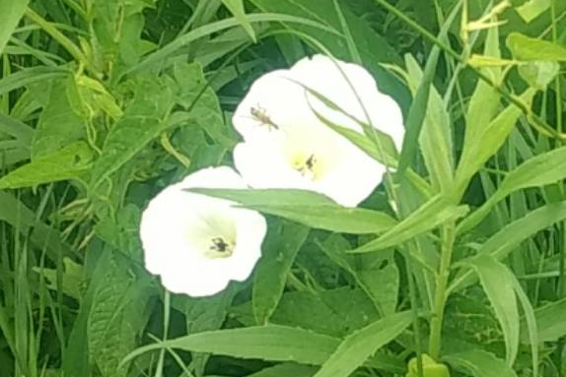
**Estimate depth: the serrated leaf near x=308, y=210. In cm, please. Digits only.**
63.4

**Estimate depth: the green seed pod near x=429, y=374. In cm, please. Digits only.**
66.1

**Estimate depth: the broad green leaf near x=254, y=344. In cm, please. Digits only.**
65.7

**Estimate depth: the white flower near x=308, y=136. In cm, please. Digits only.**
68.6

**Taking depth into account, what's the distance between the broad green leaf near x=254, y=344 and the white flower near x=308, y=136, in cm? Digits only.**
7.7

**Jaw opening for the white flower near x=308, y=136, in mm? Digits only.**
57

